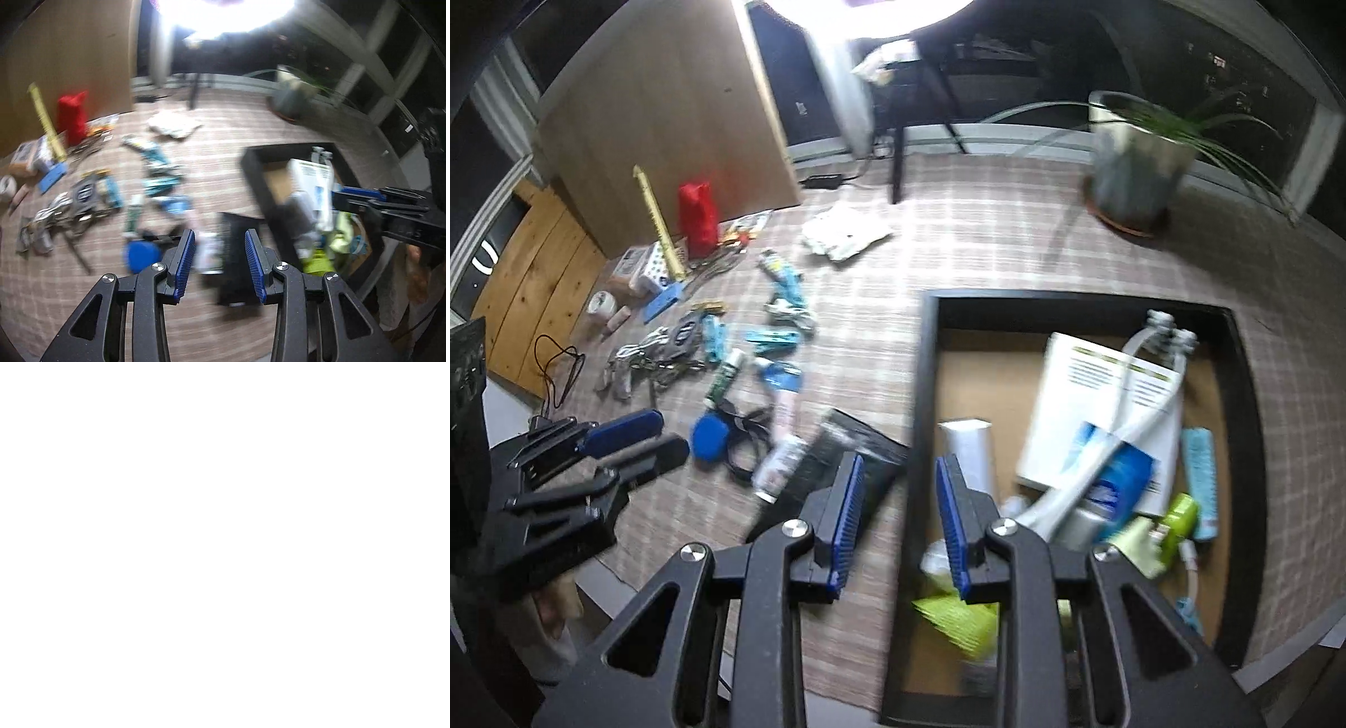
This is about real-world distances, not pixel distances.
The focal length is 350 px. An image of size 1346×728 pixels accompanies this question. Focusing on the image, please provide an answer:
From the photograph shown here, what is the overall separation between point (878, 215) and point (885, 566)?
0.388 metres

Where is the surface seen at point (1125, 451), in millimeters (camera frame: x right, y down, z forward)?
(161, 56, 199)

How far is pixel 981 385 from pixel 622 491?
0.269 m

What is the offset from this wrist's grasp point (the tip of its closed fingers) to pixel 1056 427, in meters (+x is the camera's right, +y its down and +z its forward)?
(0.113, 0.003, 0.097)

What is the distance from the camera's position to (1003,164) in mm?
415

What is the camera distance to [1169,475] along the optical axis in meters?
0.189

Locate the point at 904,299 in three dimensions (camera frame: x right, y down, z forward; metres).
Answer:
(0.009, -0.073, 0.344)

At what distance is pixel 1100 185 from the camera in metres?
0.322

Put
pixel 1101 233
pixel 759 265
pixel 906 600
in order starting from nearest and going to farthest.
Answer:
pixel 906 600 → pixel 1101 233 → pixel 759 265

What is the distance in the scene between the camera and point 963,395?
0.288 metres

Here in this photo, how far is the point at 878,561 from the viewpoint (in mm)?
246

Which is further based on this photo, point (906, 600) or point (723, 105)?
point (723, 105)

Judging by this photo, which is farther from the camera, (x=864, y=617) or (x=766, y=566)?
(x=864, y=617)

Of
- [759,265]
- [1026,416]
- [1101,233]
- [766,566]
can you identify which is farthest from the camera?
[759,265]

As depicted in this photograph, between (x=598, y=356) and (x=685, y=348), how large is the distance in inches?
11.11

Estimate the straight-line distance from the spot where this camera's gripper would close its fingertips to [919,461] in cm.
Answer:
11.1

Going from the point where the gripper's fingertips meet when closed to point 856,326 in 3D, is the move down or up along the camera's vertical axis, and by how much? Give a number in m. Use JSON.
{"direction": "up", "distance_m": 0.082}

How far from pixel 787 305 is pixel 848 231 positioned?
0.114 meters

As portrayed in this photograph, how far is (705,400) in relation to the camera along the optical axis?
328 mm

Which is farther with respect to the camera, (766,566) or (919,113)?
(919,113)

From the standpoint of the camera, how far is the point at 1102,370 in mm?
233

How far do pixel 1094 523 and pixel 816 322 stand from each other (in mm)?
312

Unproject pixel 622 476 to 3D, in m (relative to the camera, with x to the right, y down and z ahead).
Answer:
(-0.134, 0.051, 0.125)

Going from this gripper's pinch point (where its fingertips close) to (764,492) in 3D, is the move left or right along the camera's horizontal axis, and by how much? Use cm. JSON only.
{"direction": "left", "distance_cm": 11.2}

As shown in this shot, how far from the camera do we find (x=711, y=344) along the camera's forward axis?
1.189ft

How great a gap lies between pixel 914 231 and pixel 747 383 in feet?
0.836

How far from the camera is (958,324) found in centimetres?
30.9
